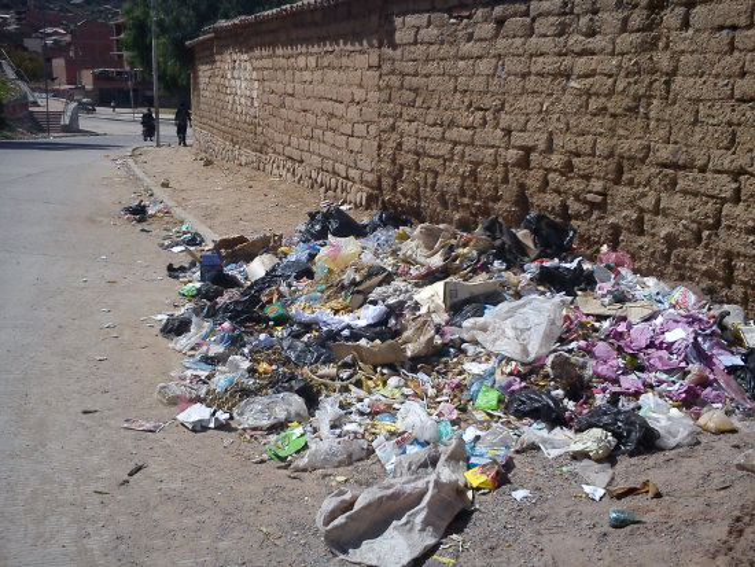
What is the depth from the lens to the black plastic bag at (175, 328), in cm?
765.2
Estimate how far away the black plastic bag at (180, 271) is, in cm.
1004.7
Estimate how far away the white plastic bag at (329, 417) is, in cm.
558.6
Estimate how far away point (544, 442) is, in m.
5.016
